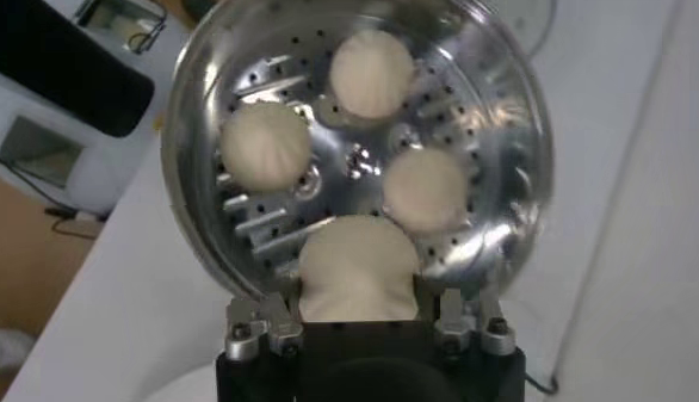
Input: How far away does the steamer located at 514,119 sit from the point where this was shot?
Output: Approx. 33.8 centimeters.
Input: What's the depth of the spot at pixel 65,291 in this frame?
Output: Approx. 108.7 centimeters.
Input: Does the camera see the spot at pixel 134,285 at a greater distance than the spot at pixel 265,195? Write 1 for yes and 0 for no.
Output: 1
